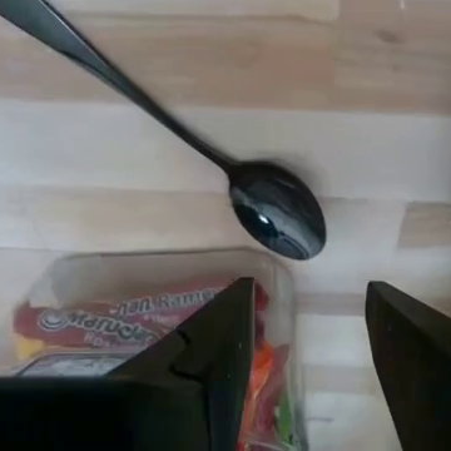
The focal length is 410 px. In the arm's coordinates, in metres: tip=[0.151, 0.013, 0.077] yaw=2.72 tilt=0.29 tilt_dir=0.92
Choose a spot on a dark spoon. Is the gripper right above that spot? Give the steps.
Dark spoon: at (277, 213)
Where the gripper would land: (313, 146)
Error right in the image ~ -0.014 m
Error up in the image ~ -0.024 m
Image right, in the arm's axes = (cos(yaw), sin(yaw)) = (cos(2.72), sin(2.72)) = (-0.912, 0.409)
Image up, in the arm's axes = (-sin(yaw), cos(yaw)) = (-0.409, -0.912)
Move = error right * image right + error up * image up = -0.014 * (-0.912, 0.409) + (-0.024) * (-0.409, -0.912) = (0.023, 0.016) m
New position = tip + move = (0.151, 0.013) + (0.023, 0.016) = (0.174, 0.029) m
Length of the move = sqrt(0.023**2 + 0.016**2) = 0.028 m
Lined up (within 0.02 m)? 0.028 >= 0.02, so no
